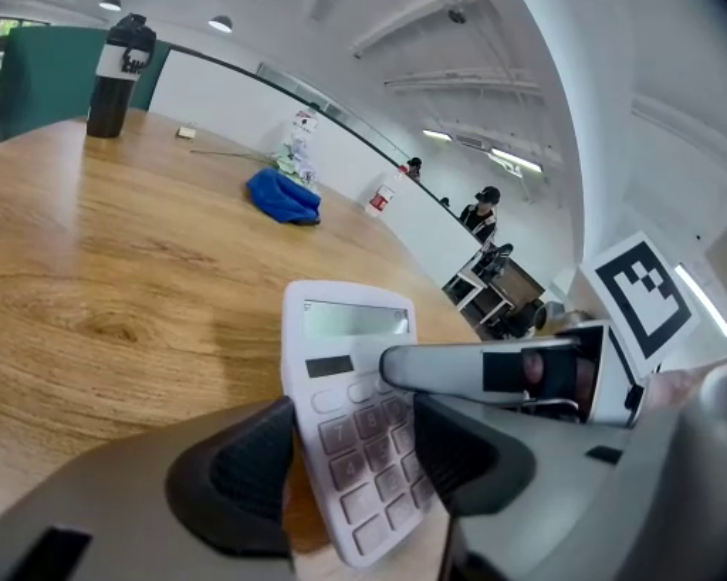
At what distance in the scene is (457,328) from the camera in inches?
17.97

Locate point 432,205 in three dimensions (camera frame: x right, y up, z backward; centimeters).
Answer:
(33.5, 41.1, -98.1)

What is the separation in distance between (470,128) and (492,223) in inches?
132.20

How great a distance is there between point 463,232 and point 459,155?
4872 mm

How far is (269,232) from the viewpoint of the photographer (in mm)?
267

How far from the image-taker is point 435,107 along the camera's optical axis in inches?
160.54

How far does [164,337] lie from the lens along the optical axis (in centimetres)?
10.0

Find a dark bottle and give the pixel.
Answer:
(117, 77)

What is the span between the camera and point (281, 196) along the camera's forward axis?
29.9cm

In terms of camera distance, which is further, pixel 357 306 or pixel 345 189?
pixel 345 189

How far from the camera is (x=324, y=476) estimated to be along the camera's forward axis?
79 mm

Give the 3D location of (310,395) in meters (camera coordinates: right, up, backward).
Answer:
(-0.025, -0.050, -0.093)

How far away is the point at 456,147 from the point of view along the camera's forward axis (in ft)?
15.188

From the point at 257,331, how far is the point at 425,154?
247.04 inches

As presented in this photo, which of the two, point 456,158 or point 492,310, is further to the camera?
point 456,158

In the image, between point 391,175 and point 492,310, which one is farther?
point 492,310

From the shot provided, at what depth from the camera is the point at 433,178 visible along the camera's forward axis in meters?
4.990

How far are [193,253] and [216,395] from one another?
0.132 m
